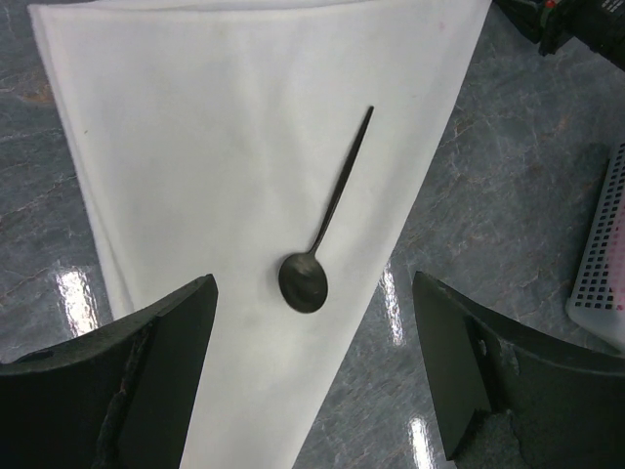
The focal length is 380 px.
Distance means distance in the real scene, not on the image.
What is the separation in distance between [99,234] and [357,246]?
0.715ft

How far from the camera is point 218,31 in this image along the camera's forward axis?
309 millimetres

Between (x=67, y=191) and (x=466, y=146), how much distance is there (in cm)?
38.7

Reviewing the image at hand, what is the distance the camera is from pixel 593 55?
0.536 metres

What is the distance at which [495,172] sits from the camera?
45.2 cm

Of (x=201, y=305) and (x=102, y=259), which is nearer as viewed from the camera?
(x=201, y=305)

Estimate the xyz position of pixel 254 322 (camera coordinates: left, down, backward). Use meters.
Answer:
(0.054, 0.073, -0.324)

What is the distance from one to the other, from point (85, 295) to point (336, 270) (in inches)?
8.01

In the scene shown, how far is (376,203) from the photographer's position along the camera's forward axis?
0.377 m

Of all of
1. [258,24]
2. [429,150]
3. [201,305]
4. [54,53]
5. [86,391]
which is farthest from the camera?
[429,150]

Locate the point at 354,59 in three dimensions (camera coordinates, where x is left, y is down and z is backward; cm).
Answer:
(-3.4, -16.9, -36.5)

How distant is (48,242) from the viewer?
26.2cm

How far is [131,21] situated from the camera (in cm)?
28.2

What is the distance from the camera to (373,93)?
1.231 feet

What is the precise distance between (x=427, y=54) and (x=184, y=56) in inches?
9.89

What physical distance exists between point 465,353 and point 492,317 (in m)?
0.012

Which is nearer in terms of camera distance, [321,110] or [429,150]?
[321,110]

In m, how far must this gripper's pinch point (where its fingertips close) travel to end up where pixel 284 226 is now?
0.191

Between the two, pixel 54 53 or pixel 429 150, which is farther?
pixel 429 150

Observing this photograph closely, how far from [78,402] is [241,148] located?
274 millimetres

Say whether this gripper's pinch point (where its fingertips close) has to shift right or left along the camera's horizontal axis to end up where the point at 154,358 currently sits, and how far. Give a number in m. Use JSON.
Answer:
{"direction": "left", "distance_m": 0.038}

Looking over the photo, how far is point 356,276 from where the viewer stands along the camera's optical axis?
0.368 meters

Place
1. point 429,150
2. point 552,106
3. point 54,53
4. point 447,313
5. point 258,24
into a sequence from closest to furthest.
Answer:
point 447,313 → point 54,53 → point 258,24 → point 429,150 → point 552,106

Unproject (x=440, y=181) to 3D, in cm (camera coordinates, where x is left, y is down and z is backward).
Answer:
(-13.3, -5.9, -41.5)

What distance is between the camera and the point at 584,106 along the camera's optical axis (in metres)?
0.529

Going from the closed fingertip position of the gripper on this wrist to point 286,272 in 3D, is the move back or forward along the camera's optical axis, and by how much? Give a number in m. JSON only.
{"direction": "forward", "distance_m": 0.184}

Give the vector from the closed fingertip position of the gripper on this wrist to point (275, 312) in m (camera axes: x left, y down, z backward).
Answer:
(0.035, 0.047, -0.183)
